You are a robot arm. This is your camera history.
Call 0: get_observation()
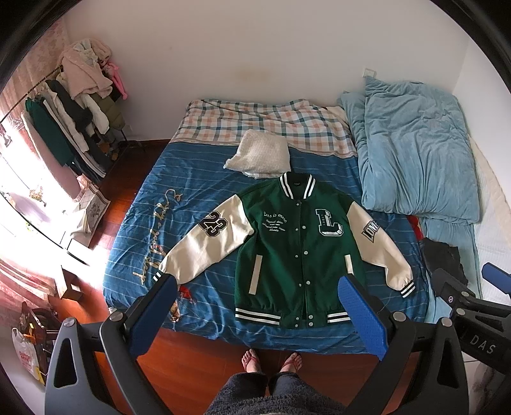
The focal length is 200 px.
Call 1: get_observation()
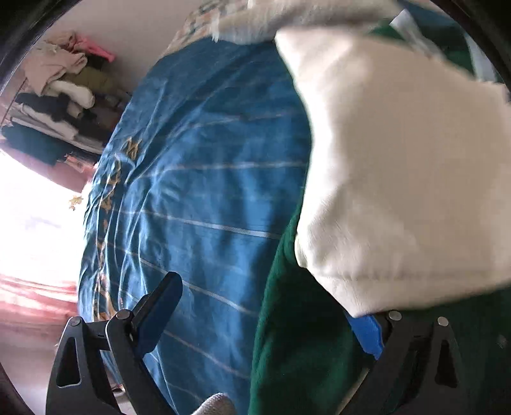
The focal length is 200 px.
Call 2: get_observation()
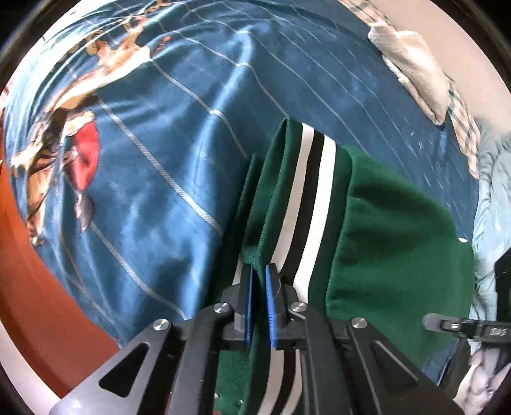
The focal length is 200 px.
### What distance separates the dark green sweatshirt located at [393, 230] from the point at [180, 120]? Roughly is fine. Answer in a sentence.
The Euclidean distance from the dark green sweatshirt located at [393, 230] to the point at [180, 120] measures 21 cm.

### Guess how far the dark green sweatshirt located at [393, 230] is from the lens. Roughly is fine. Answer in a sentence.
Looking through the camera, the dark green sweatshirt located at [393, 230] is about 15 cm away.

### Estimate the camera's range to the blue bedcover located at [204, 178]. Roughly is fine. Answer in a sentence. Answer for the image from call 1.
The distance from the camera to the blue bedcover located at [204, 178] comes out to 20 cm.

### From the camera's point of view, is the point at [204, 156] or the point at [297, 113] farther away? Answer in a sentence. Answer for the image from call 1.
Checking the point at [297, 113] against the point at [204, 156], the farther from the camera turns out to be the point at [204, 156].

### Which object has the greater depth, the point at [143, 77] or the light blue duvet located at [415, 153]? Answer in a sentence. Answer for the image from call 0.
Between the light blue duvet located at [415, 153] and the point at [143, 77], the one that lies farther from the camera is the point at [143, 77].

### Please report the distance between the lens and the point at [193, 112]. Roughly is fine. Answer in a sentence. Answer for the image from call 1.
The distance from the camera to the point at [193, 112] is 24 cm.

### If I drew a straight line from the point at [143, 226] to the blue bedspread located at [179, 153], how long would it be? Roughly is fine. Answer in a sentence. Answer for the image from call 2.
The straight-line distance between the point at [143, 226] and the blue bedspread located at [179, 153] is 6 cm.

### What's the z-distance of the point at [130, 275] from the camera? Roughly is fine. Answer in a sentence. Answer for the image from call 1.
The distance from the camera to the point at [130, 275] comes out to 23 cm.

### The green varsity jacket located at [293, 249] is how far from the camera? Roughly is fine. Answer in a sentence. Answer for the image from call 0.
The camera sees the green varsity jacket located at [293, 249] at a depth of 71 cm.

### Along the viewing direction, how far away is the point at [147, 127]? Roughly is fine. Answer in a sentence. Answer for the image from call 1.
Measured from the camera, the point at [147, 127] is 30 cm away.

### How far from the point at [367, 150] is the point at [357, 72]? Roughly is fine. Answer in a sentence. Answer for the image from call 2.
From the point at [357, 72] to the point at [367, 150] it is 16 cm.

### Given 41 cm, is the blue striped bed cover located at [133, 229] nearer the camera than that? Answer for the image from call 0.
no

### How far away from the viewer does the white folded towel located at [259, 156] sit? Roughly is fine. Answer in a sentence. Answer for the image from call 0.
From the lens, the white folded towel located at [259, 156] is about 87 cm away.

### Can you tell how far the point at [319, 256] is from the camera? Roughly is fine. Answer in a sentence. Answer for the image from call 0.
Looking through the camera, the point at [319, 256] is about 68 cm away.

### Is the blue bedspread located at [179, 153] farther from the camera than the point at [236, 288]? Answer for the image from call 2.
yes

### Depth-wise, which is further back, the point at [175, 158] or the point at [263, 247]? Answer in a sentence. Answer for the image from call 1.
Comparing how far the point at [175, 158] and the point at [263, 247] are from the camera, the farther is the point at [175, 158].

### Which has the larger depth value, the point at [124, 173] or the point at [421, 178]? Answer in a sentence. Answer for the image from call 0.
Ranking the point at [124, 173] and the point at [421, 178] by depth, the farther comes out as the point at [124, 173].

